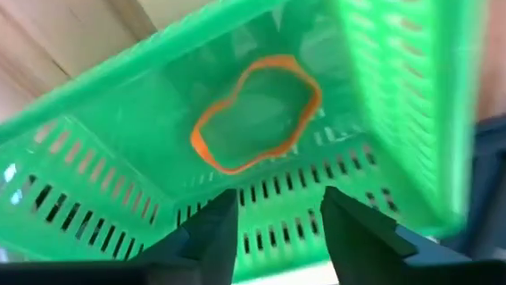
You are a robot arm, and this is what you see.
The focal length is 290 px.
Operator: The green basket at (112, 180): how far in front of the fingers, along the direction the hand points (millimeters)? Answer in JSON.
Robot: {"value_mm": 35}
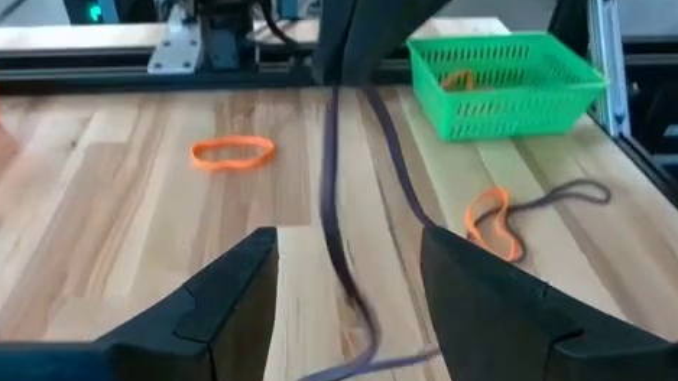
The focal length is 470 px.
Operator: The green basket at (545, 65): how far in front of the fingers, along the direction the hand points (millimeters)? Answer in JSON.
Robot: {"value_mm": 386}
